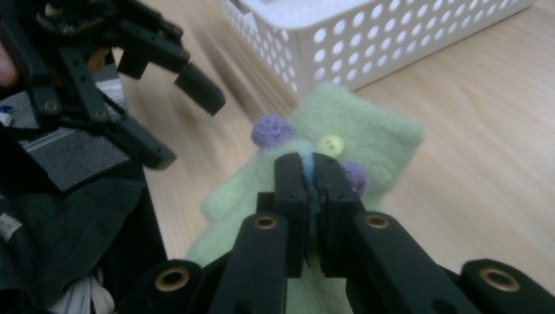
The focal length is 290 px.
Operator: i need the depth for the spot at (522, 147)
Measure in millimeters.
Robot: I'd say 194 millimeters.
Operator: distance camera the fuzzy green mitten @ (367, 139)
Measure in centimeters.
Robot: Maybe 10.0 centimeters.
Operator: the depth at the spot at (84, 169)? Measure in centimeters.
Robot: That's 109.3 centimeters.
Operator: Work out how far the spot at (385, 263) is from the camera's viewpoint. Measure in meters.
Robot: Approximately 0.055 meters.
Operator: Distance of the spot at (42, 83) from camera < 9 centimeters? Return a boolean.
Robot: false
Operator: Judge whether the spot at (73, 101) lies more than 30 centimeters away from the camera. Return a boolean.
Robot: false
